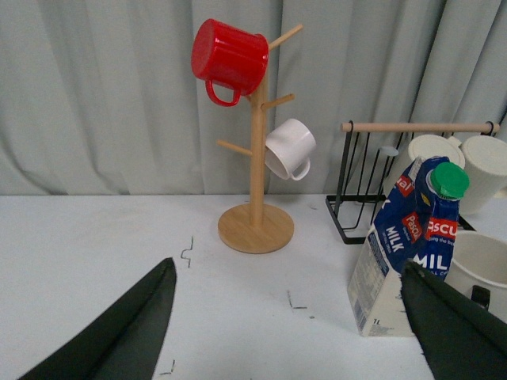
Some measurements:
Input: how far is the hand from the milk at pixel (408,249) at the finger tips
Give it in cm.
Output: 24.5 cm
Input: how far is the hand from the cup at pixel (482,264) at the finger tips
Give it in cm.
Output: 42.1 cm
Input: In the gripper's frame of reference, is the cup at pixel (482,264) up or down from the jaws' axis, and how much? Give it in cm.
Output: down by 21.0 cm
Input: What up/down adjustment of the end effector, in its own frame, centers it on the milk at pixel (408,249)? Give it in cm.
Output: down by 12.6 cm
